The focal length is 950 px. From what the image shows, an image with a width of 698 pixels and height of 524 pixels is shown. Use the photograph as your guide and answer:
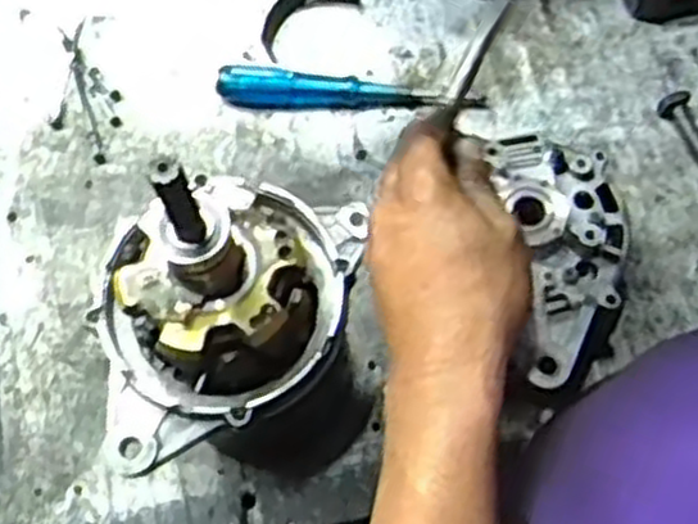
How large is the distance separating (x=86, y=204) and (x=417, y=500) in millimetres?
391

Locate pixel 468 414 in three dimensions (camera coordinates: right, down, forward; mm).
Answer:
(52, 66, 416)

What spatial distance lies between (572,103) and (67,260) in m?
0.39

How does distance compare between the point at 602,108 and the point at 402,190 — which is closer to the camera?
the point at 402,190

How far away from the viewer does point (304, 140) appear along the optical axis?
70.6 cm

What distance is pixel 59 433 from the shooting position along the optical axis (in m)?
0.63

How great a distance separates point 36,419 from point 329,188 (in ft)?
0.85

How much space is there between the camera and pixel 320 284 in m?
0.52

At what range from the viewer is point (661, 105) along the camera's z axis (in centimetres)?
69.7

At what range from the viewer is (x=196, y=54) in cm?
73.4

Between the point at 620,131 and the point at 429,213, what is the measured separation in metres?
0.31

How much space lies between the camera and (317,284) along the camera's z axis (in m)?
0.52

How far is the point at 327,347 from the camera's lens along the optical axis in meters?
0.49

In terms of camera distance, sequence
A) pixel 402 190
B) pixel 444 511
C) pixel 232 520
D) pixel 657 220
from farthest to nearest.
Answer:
pixel 657 220 → pixel 232 520 → pixel 402 190 → pixel 444 511

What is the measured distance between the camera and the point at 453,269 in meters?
0.43

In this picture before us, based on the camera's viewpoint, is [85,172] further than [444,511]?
Yes

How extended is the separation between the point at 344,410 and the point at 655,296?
0.23 m

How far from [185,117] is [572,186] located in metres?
0.30

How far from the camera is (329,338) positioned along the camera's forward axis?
0.49 meters

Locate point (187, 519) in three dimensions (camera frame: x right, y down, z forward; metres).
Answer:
(-0.103, 0.165, 0.608)

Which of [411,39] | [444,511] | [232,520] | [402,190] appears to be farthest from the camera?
[411,39]

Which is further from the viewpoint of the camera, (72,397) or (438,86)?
(438,86)

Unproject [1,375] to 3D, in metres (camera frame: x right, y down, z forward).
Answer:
(-0.238, 0.078, 0.648)
